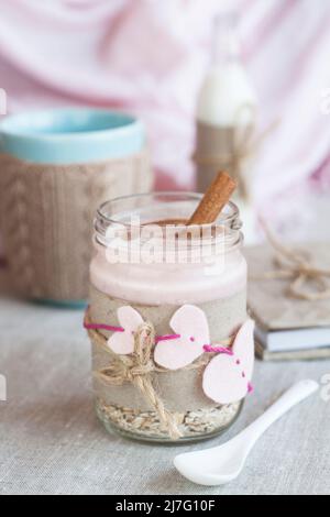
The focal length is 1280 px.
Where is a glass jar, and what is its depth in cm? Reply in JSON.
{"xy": [155, 314], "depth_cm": 59.4}
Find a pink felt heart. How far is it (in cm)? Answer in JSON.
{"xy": [231, 370], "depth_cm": 60.8}
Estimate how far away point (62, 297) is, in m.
0.805
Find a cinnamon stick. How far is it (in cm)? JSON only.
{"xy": [213, 200], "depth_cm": 61.7}
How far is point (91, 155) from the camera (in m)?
0.781
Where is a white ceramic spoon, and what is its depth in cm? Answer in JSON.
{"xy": [240, 444], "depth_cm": 60.9}
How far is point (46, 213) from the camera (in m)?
0.789
